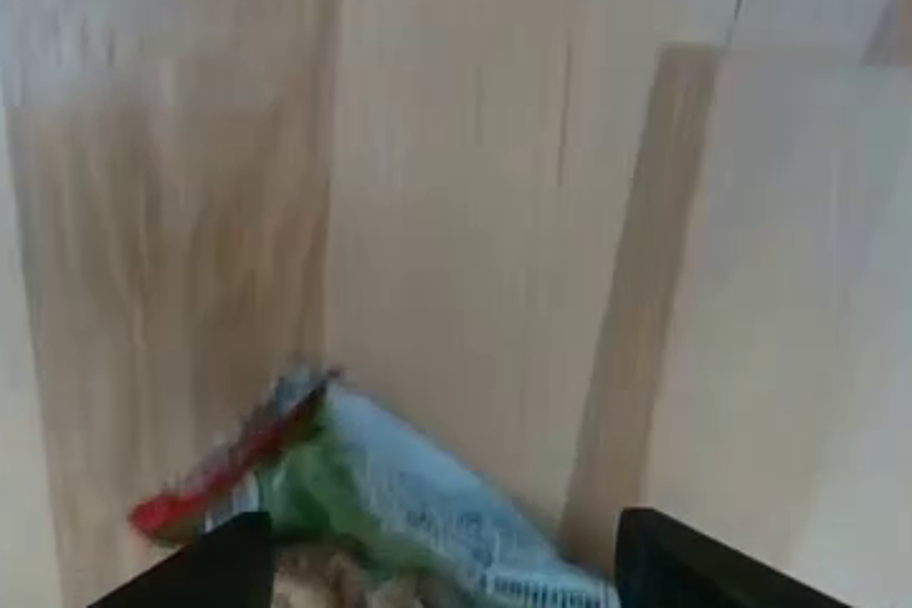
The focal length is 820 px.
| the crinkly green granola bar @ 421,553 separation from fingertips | 2 cm |
